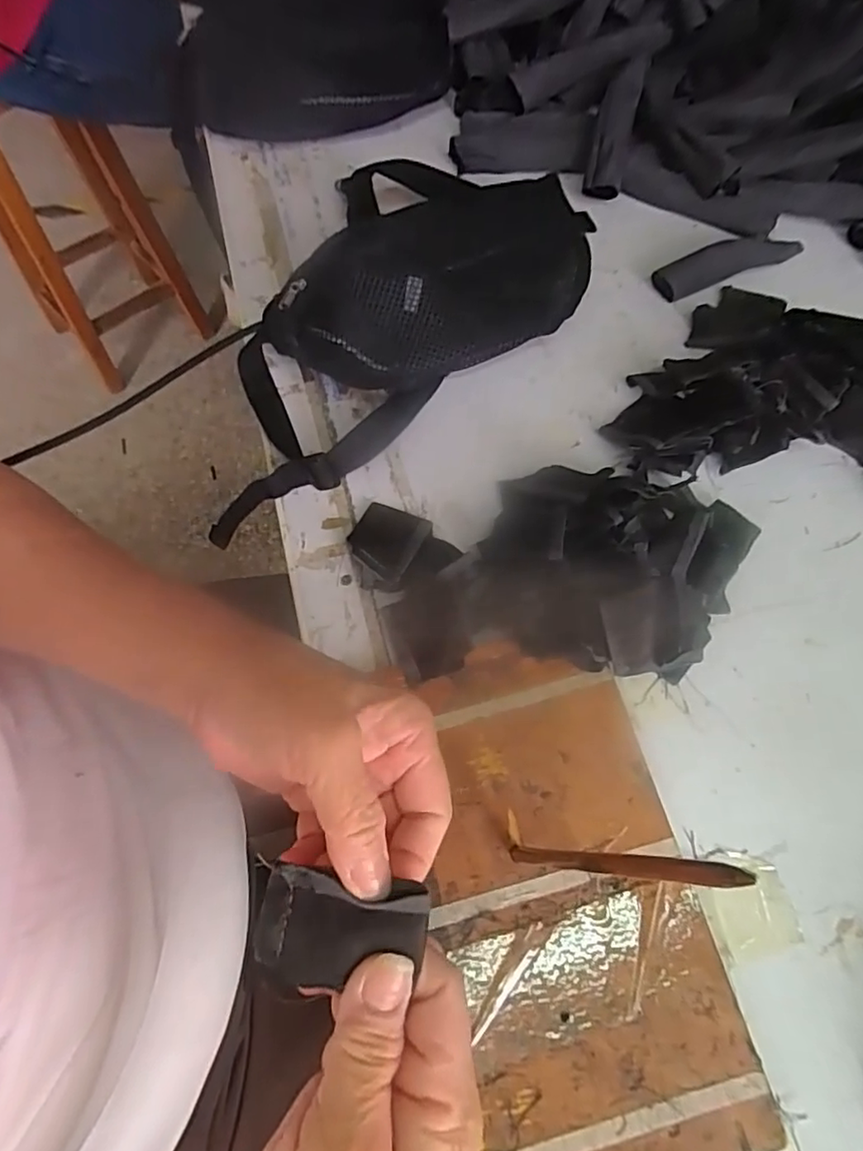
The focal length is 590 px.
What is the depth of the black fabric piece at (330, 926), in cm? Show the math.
Opposite edges: (253, 926), (429, 925)
True span ≈ 5.8 cm
Apparent span = √((429 - 253)² + (926 - 925)²) = 176 px
Depth = focal length × true span / apparent span = 590 × 5.8 / 176 = 19.4 cm
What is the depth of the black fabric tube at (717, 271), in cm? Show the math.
Opposite edges: (657, 292), (797, 241)
True span ≈ 12.9 cm
Apparent span = √((797 - 657)² + (292 - 241)²) = 149 px
Depth = focal length × true span / apparent span = 590 × 12.9 / 149 = 51.1 cm
